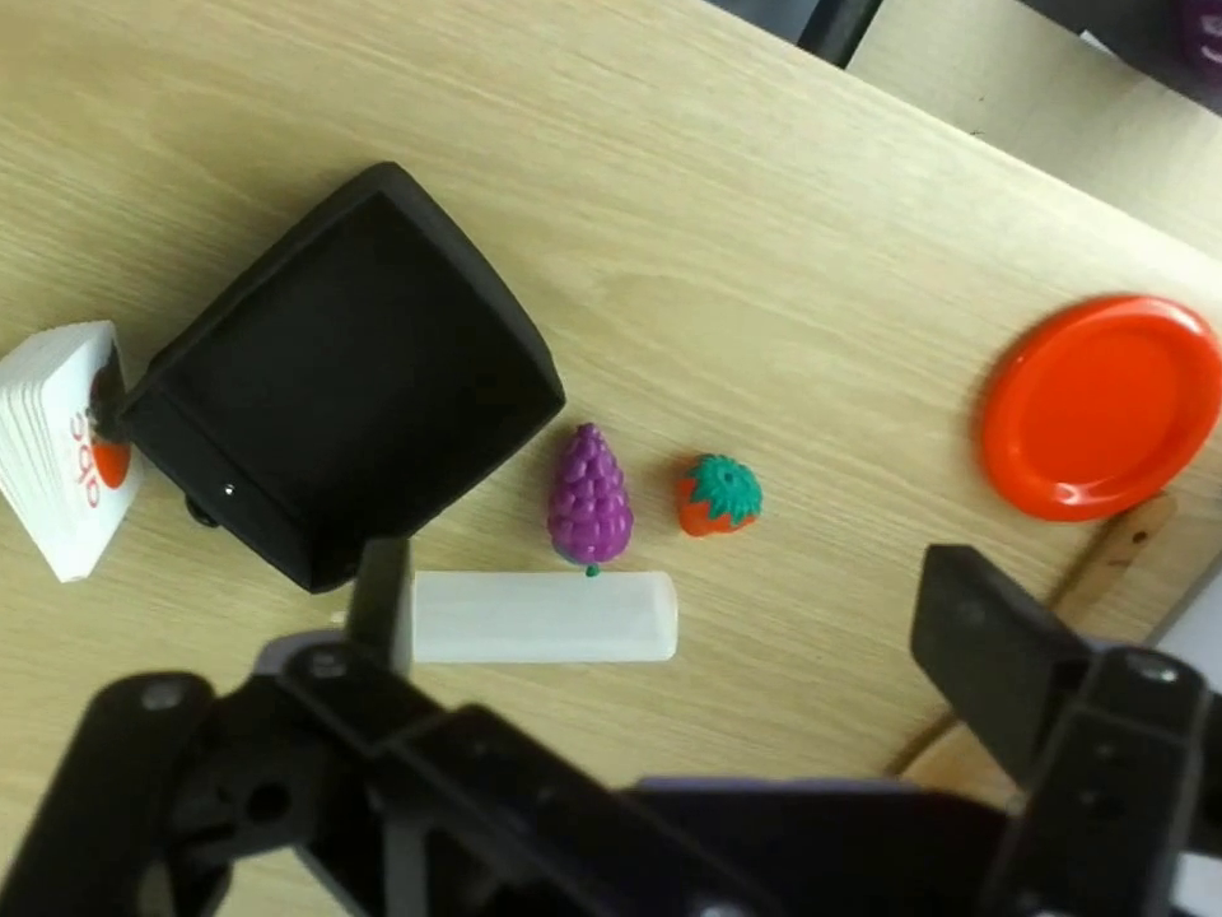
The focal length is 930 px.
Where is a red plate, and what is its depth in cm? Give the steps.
Pixel: (1110, 380)
Endpoints: (984, 408), (1220, 408)
Apparent size = 1220 - 984 = 236 px
Real size: about 13.7 cm
Depth = focal length * real size / apparent size = 930 * 13.7 / 236 = 54.0 cm
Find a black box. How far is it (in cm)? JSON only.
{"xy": [346, 392], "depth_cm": 48.9}
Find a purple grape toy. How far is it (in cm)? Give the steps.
Pixel: (589, 511)
Endpoints: (571, 439), (600, 563)
Apparent size = sqrt((600 - 571)^2 + (563 - 439)^2) = 127 px
Real size: about 6.8 cm
Depth = focal length * real size / apparent size = 930 * 6.8 / 127 = 49.8 cm
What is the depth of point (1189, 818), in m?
0.09
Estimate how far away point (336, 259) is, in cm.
45.7
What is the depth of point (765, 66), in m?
0.44
